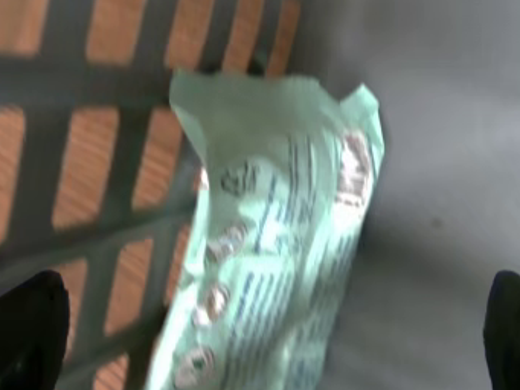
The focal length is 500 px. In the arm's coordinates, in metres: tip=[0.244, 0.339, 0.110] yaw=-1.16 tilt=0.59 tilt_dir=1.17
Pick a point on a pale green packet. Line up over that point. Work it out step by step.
Pale green packet: at (288, 145)
Going straight down, the gripper lands at: (357, 222)
Error right in the picture: about -0.013 m
Error up in the picture: about 0.026 m
Picture right, in the arm's axes = (cos(yaw), sin(yaw)) = (cos(-1.16), sin(-1.16)) = (0.399, -0.917)
Picture up, in the arm's axes = (-sin(yaw), cos(yaw)) = (0.917, 0.399)
Move = error right * picture right + error up * picture up = -0.013 * (0.399, -0.917) + 0.026 * (0.917, 0.399) = (0.019, 0.022) m
New position = tip + move = (0.244, 0.339) + (0.019, 0.022) = (0.263, 0.361) m
Length of the move = sqrt(0.019^2 + 0.022^2) = 0.029 m
Lined up before the move (within 0.02 m)? 0.029 >= 0.02, so no
